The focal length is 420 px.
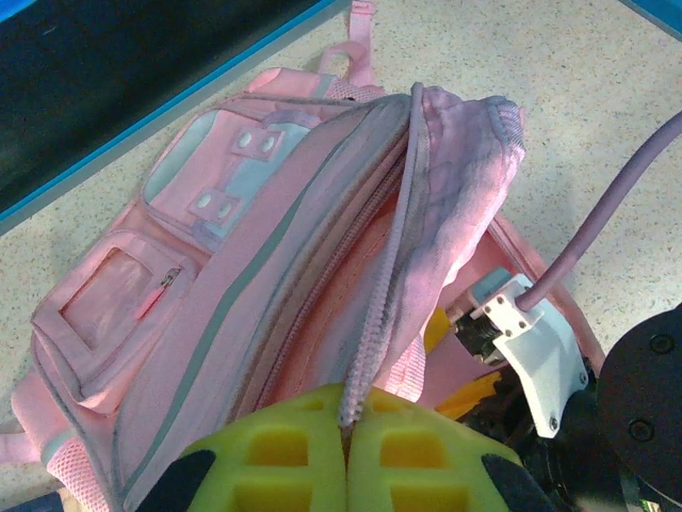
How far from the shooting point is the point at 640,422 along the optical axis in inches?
4.94

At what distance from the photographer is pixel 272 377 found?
13.6 centimetres

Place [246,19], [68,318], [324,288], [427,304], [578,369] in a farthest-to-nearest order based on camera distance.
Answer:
[246,19]
[68,318]
[578,369]
[324,288]
[427,304]

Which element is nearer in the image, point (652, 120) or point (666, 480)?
point (666, 480)

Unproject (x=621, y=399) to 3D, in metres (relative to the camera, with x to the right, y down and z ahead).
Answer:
(0.090, 0.046, 0.131)

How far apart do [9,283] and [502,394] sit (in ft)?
1.536

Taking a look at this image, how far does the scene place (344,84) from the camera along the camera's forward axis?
390 mm

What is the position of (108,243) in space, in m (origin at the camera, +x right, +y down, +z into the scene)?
(-0.204, -0.010, 0.361)

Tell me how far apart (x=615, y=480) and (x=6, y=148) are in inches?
21.67

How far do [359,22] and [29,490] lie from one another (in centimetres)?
57.0

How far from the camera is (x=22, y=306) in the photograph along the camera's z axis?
0.406m

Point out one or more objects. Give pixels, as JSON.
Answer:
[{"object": "soft pink fabric backpack", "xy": [213, 299]}]

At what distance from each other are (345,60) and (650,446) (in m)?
0.453

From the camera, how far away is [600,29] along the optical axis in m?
0.454

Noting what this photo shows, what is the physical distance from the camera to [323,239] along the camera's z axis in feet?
0.439

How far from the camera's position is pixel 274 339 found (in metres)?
0.135

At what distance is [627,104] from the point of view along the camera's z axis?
42.1 cm

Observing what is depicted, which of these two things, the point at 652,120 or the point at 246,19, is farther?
the point at 246,19
